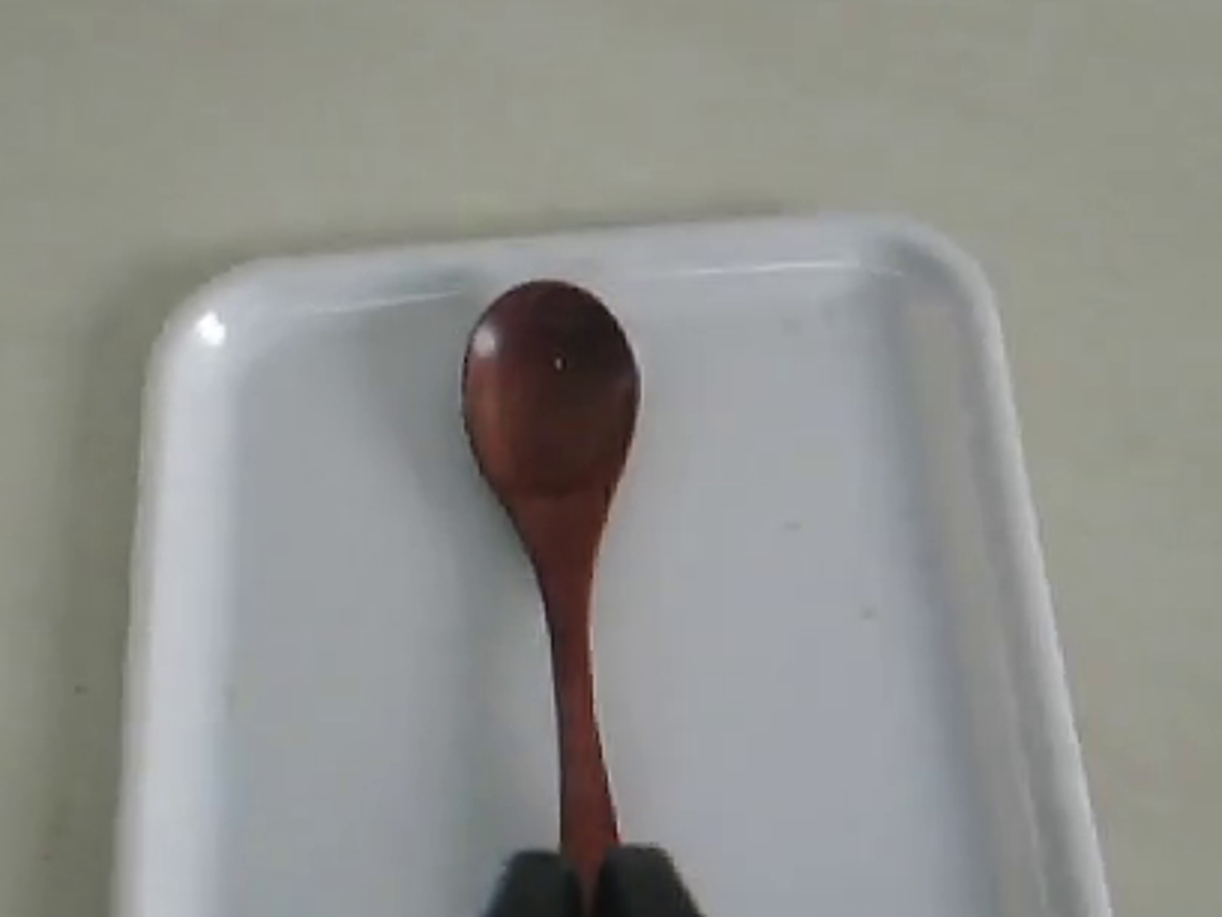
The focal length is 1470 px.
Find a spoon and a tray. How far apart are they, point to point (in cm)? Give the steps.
Spoon: pixel (552, 388), depth: about 33.6 cm
Tray: pixel (831, 687), depth: about 31.9 cm
Difference in the image plane: about 9.0 cm
Depth difference = 33.6 - 31.9 = 1.7 cm
Total distance = sqrt(difference in the image plane^2 + depth difference^2) = sqrt(9.0^2 + 1.7^2) = 9.2 cm
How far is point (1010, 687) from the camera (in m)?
0.314
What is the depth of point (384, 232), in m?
0.371
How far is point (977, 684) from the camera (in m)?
0.316
